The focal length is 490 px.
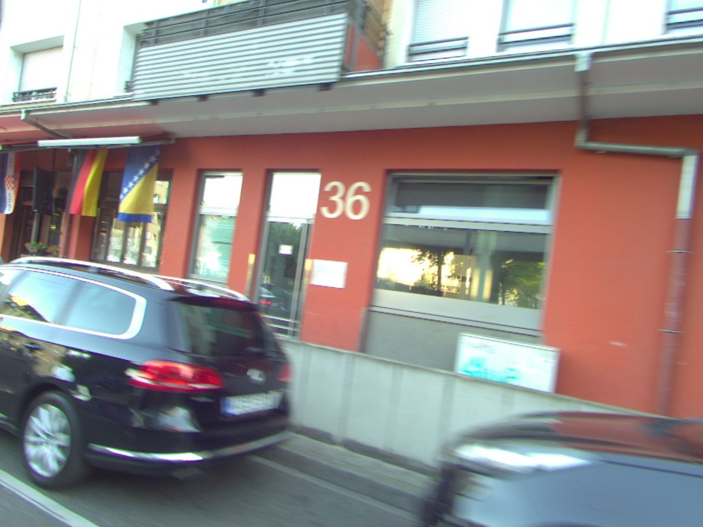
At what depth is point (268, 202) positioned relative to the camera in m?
8.60

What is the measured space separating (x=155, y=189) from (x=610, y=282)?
8.06 metres

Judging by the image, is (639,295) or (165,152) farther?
(165,152)

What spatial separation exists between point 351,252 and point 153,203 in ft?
15.1

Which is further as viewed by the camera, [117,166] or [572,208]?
[117,166]

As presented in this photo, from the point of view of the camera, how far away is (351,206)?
302 inches

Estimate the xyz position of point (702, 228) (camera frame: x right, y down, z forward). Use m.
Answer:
(3.92, -0.37, 5.74)

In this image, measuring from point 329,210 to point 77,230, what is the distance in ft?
21.0

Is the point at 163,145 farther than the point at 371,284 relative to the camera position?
Yes

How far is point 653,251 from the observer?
5.90 m

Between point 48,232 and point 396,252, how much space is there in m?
8.93

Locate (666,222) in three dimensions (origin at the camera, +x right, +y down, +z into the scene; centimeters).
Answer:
(361, -44, 587)

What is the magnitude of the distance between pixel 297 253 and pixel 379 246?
109 inches

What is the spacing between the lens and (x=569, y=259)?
6.27m

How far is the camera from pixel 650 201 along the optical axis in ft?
19.7

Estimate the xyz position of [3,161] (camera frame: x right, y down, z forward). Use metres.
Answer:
(-8.80, -2.48, 11.90)

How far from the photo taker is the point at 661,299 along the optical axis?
5.82 metres

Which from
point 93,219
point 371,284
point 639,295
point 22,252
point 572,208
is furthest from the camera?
point 22,252

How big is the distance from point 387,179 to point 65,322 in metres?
5.17

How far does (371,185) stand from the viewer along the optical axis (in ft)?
24.7

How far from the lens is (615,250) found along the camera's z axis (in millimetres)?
6075

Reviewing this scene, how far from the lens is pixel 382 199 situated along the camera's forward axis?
749 centimetres

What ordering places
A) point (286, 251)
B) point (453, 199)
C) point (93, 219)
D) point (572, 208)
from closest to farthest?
point (572, 208) → point (286, 251) → point (453, 199) → point (93, 219)
